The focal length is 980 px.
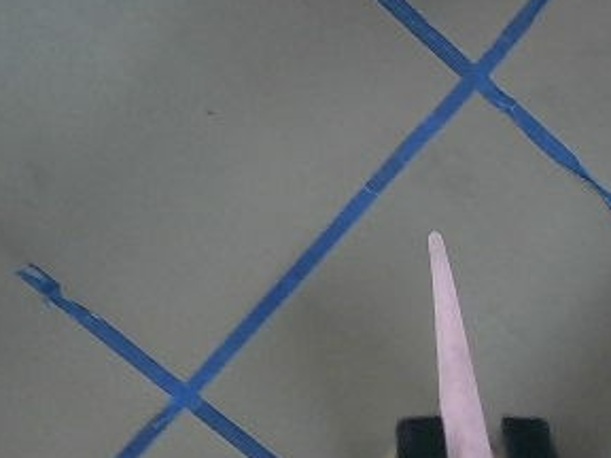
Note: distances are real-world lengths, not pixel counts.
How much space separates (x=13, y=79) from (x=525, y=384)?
0.327 meters

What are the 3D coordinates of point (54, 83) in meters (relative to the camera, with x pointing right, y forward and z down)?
(-0.131, 0.525, -0.077)

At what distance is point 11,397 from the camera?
0.569 m

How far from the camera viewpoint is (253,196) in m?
0.539

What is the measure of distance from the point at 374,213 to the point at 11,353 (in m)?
0.211

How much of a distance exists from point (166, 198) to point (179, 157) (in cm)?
2.3

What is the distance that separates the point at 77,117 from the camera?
0.530m

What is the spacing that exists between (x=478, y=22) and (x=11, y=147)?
25.6 centimetres

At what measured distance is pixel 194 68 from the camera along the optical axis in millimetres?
522

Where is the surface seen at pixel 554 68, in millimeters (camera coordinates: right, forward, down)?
(135, 519, -87)

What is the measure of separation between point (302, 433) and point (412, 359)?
0.246 ft

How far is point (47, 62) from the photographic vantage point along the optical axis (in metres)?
0.523

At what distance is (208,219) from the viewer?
543 millimetres

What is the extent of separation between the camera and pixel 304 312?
0.555m

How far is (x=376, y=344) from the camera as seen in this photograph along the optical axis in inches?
22.02

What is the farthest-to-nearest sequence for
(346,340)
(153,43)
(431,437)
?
(346,340) → (153,43) → (431,437)

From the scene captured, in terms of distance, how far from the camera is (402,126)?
20.80 inches

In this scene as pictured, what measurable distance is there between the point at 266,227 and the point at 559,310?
17.2 cm

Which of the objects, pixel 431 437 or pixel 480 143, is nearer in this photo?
pixel 431 437

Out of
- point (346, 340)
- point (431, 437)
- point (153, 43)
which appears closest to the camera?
point (431, 437)

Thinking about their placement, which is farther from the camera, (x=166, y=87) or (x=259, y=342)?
(x=259, y=342)

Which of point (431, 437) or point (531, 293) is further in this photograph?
point (531, 293)

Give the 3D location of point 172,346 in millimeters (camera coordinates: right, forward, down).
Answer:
(-72, 561, 64)
